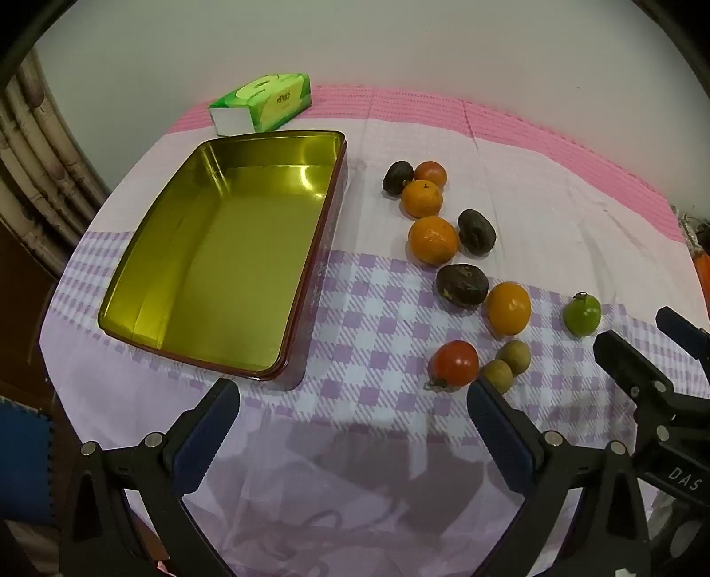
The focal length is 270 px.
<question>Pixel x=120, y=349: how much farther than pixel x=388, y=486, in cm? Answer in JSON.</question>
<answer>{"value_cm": 3.9}</answer>
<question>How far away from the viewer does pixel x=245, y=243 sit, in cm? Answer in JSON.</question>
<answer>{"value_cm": 23.3}</answer>
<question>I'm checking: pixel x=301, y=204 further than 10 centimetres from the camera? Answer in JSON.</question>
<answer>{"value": true}</answer>
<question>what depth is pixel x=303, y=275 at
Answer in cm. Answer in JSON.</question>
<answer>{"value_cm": 16.0}</answer>
